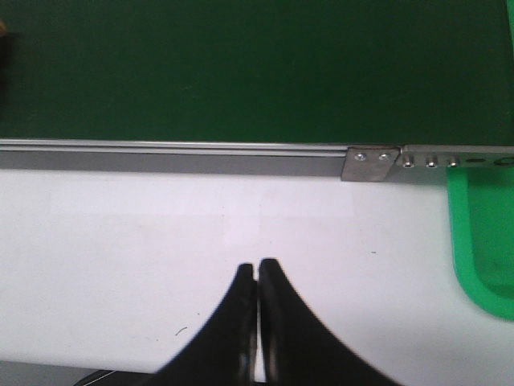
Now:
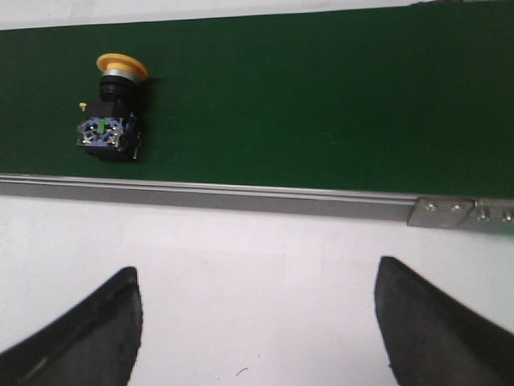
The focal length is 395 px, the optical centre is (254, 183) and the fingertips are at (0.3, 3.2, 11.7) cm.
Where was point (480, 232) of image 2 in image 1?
[409, 183]
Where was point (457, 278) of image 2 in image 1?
[387, 228]
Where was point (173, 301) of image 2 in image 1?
[107, 267]
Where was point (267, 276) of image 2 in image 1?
[205, 236]
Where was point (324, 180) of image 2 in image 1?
[258, 134]
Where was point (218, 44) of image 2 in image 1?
out of view
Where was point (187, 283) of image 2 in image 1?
[122, 249]
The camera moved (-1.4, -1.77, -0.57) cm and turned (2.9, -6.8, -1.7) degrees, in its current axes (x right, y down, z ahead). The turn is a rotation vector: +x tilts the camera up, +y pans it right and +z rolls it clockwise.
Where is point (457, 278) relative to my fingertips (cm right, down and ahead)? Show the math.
Match in image 1: (387, 228)
Lens distortion: small
Without the rotation = (387, 228) rotated by (-2.9, 6.8, 1.7) degrees = (441, 256)
Disparity in y = 256 - 278 = -22 px
Pixels from centre = 256 - 183 = 73 px
Depth = (focal length * move down - pixels from centre * move ahead) / disparity = (395 * (-1.77) - 73 * (-0.57)) / (-22) = (-699.15 - (-41.61)) / (-22) = -657.54 / (-22) = 29.9 cm
Right of the camera: about 15.2 cm
Down from the camera: about 7.1 cm
Offset = (right, down, depth) - fingertips = (15.2, 7.1, 29.9) - (0.3, 3.2, 11.7) = (14.9, 3.9, 18.2) cm
Between the fingers? no
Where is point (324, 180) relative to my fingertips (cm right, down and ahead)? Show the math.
Match in image 1: (258, 134)
Lens distortion: small
Without the rotation = (258, 134) rotated by (-2.9, 6.8, 1.7) degrees = (306, 155)
Disparity in y = 155 - 180 = -25 px
Pixels from centre = 155 - 183 = -28 px
Depth = (focal length * move down - pixels from centre * move ahead) / disparity = (395 * (-1.77) - (-28) * (-0.57)) / (-25) = (-699.15 - 15.96) / (-25) = -715.11 / (-25) = 28.6 cm
Right of the camera = (x - centre x) * depth / focal length = (324 - 254) * 28.6 / 395 = 5.1 cm
Down from the camera = (y - centre y) * depth / focal length = (180 - 183) * 28.6 / 395 = -0.2 cm
Offset = (right, down, depth) - fingertips = (5.1, -0.2, 28.6) - (0.3, 3.2, 11.7) = (4.8, -3.4, 16.9) cm
Between the fingers? no
